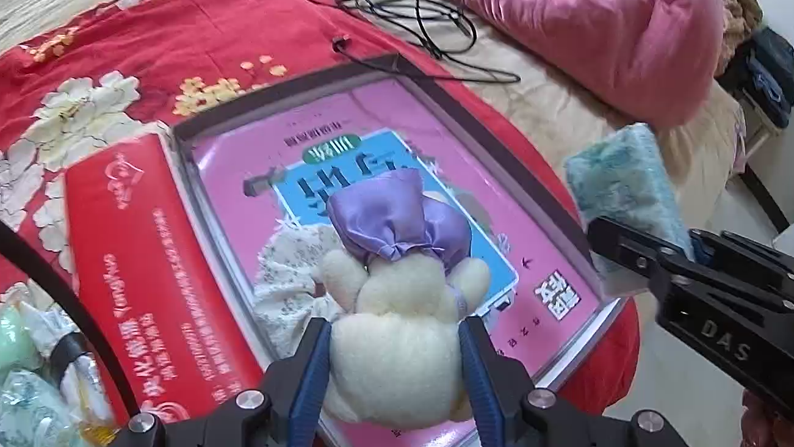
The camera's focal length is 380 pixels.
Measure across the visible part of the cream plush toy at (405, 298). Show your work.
Real size ≈ 5.6 cm
Edges: (335, 301), (485, 296)
Size in pixels = √((485 − 335)² + (301 − 296)²) = 150 px
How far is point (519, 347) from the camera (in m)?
0.23
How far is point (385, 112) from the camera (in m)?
0.33
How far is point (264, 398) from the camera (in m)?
0.07
